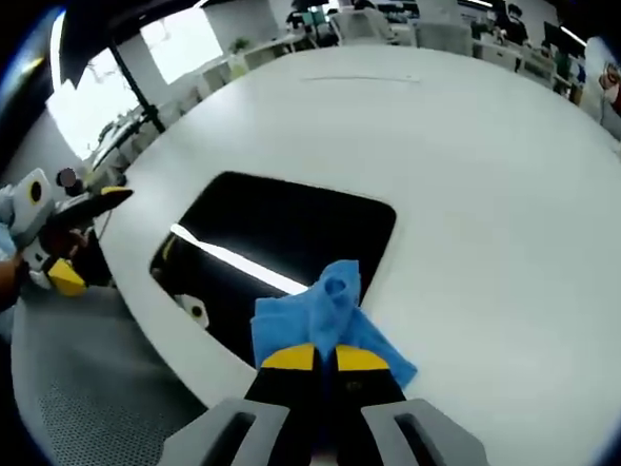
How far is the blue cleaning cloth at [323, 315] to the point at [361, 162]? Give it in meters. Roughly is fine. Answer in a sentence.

The direct distance between the blue cleaning cloth at [323, 315] and the point at [361, 162] works out to 0.17 m.

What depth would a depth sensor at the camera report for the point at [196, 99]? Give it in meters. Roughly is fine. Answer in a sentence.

From the look of it, the point at [196, 99] is 3.46 m from the camera.

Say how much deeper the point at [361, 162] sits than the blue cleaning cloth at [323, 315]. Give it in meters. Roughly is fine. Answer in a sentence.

From the camera, the point at [361, 162] is more distant than the blue cleaning cloth at [323, 315] by 0.11 m.

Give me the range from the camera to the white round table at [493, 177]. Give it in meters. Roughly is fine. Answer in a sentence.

The distance between the lens and the white round table at [493, 177] is 0.17 m.

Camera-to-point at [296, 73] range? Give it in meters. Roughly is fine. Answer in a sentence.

The scene depth at the point at [296, 73] is 0.54 m.

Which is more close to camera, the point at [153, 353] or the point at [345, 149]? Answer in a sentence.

Of the two, the point at [153, 353] and the point at [345, 149], the one nearest the camera is the point at [153, 353].

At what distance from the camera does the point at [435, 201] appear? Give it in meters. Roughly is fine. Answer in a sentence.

The distance from the camera to the point at [435, 201] is 0.17 m.

